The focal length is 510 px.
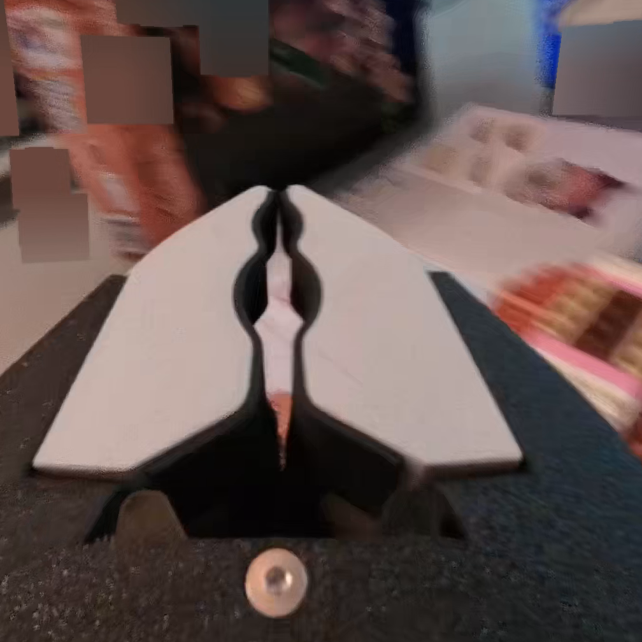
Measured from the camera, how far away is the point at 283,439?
9.39 inches

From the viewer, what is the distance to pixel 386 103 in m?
0.404

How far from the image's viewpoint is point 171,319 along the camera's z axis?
0.086 metres

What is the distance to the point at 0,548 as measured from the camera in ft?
0.194

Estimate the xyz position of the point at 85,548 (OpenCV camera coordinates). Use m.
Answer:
(-0.025, 0.022, 0.056)

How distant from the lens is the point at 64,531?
61 mm

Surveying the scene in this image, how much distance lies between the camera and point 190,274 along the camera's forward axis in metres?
0.095

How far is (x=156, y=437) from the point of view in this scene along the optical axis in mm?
70

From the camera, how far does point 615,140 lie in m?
0.368

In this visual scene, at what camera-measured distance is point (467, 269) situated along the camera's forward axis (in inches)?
11.80

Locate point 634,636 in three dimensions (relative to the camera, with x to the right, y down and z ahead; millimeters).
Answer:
(29, 28, 58)
